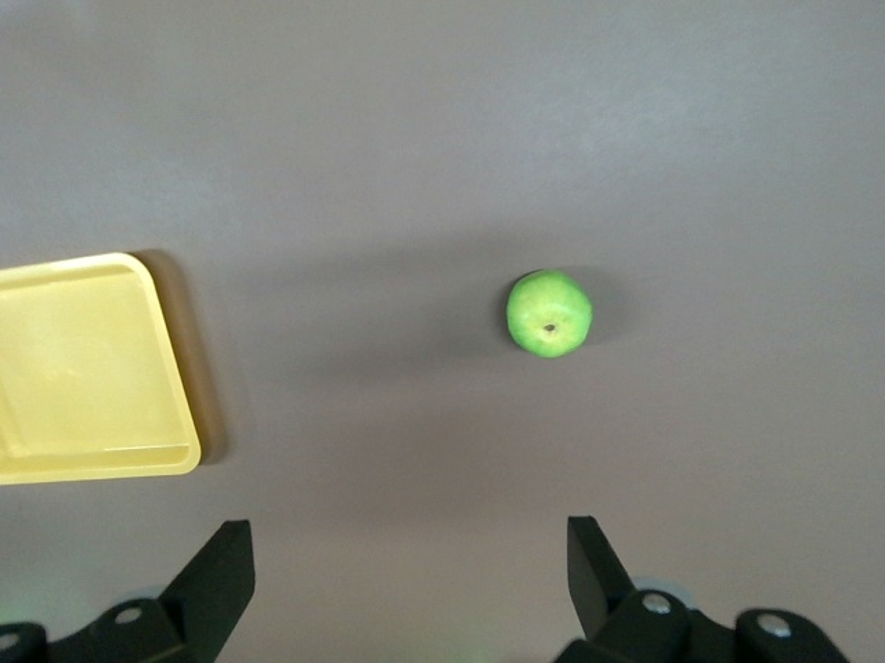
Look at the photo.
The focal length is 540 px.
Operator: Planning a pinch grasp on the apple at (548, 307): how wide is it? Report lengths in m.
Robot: Looks like 0.075 meters.
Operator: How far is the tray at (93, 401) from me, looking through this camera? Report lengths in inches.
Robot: I'd estimate 25.4 inches.
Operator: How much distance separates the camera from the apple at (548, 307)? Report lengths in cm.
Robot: 46.6 centimeters from the camera.
